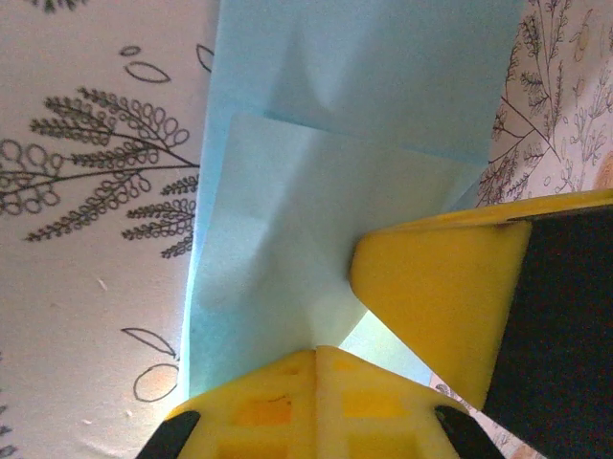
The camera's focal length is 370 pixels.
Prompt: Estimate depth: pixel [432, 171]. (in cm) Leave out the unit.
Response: 10.7

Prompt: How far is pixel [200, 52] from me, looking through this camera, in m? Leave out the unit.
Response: 0.059

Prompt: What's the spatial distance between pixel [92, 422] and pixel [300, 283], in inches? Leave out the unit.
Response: 1.8

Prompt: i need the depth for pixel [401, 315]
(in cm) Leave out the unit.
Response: 7.9

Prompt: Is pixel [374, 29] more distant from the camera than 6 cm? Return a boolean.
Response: true

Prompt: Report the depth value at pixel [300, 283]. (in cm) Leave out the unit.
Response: 8.6

